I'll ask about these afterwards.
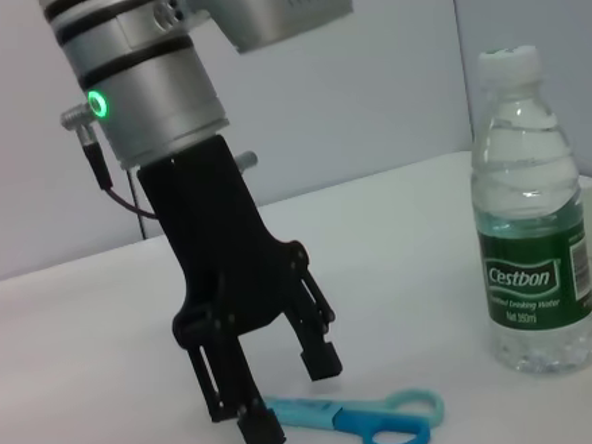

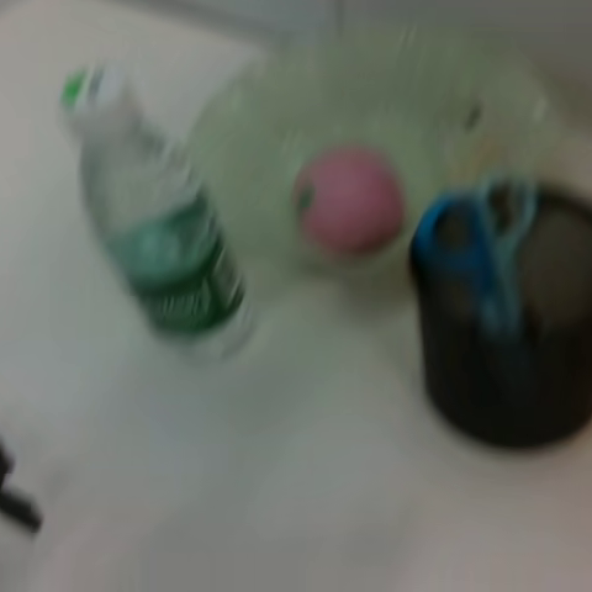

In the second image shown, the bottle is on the left.
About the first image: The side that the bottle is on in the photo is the right.
